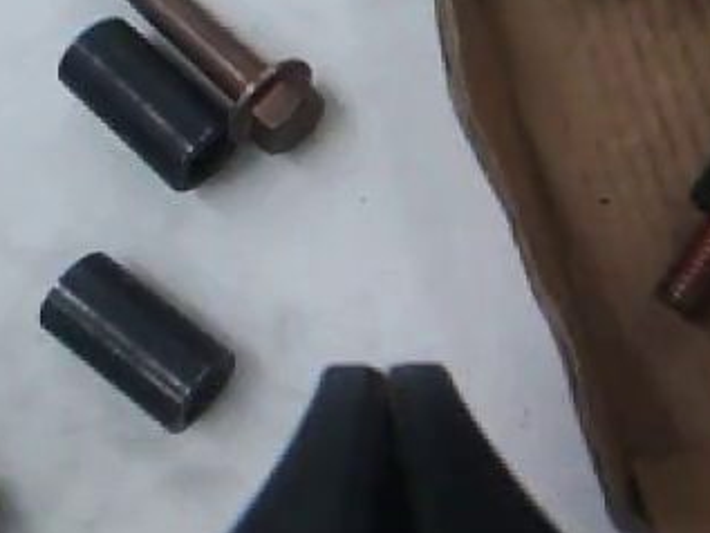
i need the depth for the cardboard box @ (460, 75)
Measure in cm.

That's 18.8 centimeters.

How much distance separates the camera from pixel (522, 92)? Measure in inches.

Roughly 8.8 inches.

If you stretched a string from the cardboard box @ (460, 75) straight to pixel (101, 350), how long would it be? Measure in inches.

3.5 inches or so.

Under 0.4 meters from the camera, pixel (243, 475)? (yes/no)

yes

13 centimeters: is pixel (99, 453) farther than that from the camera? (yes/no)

yes

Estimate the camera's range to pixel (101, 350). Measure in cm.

Pixel (101, 350) sits about 21.9 centimeters away.

